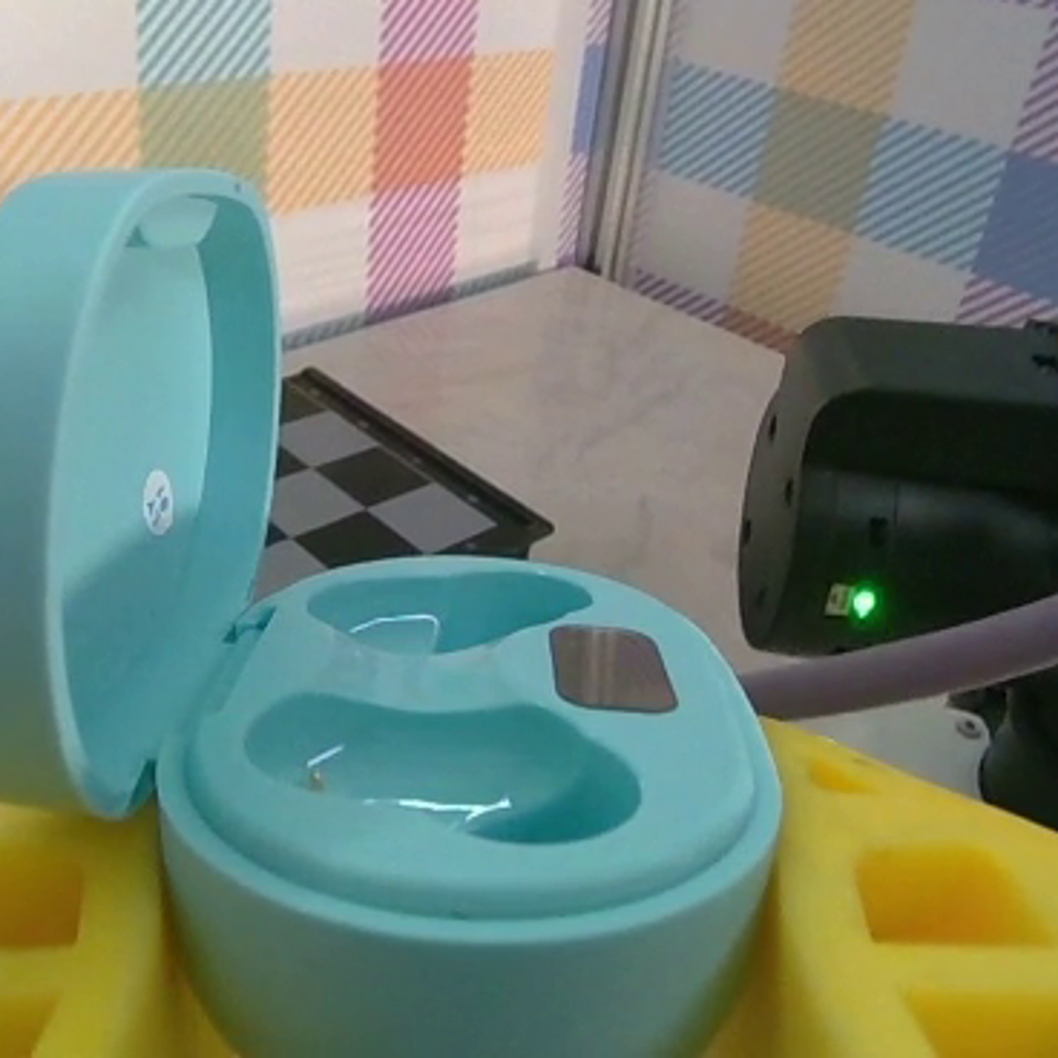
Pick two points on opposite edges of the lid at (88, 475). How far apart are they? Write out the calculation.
Real size ≈ 3.4 cm
Endpoints: (52, 806), (122, 174)
Size in pixels = sqrt((122 - 52)^2 + (806 - 174)^2) = 636 px
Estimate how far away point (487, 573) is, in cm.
10.2
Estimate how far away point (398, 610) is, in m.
0.10
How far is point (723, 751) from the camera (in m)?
0.07
